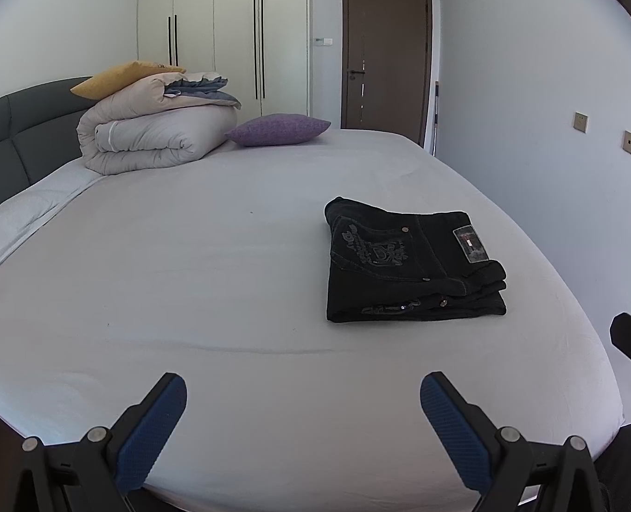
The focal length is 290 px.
Between the yellow cushion at (126, 79) and the grey bed sheet at (209, 271), the more distant from the lens is the yellow cushion.
From the look of it, point (494, 271) is 13.4 inches from the camera.
From the viewpoint of this photo, the purple cushion at (277, 130) is 41.9 inches away.
The depth of the rolled grey duvet at (154, 137) is 34.8 inches.
The range from the camera to point (346, 267) is 13.1 inches.
Point (231, 470) is at a depth of 6.6 inches.
Relative to the camera, point (431, 401) sits at a depth of 3.7 inches.
